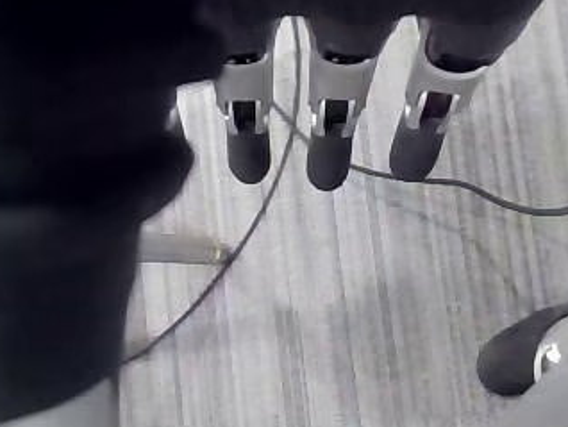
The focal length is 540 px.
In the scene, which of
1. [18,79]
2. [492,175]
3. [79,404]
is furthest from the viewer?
[492,175]

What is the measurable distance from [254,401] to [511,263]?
0.345m

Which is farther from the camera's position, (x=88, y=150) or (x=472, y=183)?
(x=472, y=183)

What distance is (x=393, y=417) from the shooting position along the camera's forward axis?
0.598 metres

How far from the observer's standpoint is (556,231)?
565mm

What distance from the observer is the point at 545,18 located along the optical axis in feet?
1.955

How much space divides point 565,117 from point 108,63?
608mm

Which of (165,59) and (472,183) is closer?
(165,59)

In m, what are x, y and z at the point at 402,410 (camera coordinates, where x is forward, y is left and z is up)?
(0.595, -0.133, -0.220)

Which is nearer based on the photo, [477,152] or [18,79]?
[18,79]

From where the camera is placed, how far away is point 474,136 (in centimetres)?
60.9

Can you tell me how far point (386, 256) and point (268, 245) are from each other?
0.496 ft

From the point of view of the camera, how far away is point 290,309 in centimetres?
66.7

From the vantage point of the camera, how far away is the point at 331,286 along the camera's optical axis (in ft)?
2.132

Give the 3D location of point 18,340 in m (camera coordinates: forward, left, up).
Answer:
(0.060, 0.031, -0.015)

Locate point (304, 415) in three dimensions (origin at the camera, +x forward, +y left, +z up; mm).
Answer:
(641, -25, -247)

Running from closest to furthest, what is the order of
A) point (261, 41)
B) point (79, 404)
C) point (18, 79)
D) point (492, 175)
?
point (18, 79)
point (79, 404)
point (261, 41)
point (492, 175)

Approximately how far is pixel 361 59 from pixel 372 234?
51.5 centimetres

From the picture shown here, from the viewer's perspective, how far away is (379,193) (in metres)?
0.640

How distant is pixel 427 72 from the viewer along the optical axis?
0.432ft

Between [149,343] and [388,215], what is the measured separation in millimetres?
383

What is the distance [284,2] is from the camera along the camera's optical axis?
75 millimetres

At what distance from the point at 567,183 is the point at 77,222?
595 mm
